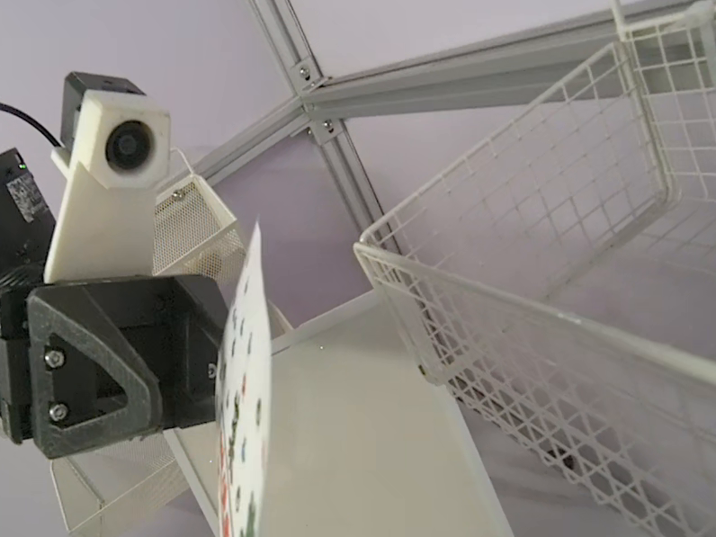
Is point [624, 84] in excess of 0.17 m from the lens? Return a boolean.
True
Is point [365, 9] in excess of 0.33 m from the lens? Return a boolean.
True
Is point [431, 510] in excess of 0.74 m from the lens? Return a boolean.
False
Is point [110, 235] in excess of 0.2 m from the lens? Return a boolean.
True
Is point [350, 73] in excess of 0.47 m from the lens? Return a boolean.
True
Is point [523, 57] in excess of 0.7 m from the lens? Return a boolean.
False
the depth at point [346, 352]? In meters, please. No need to be exact. Digits only.
0.46
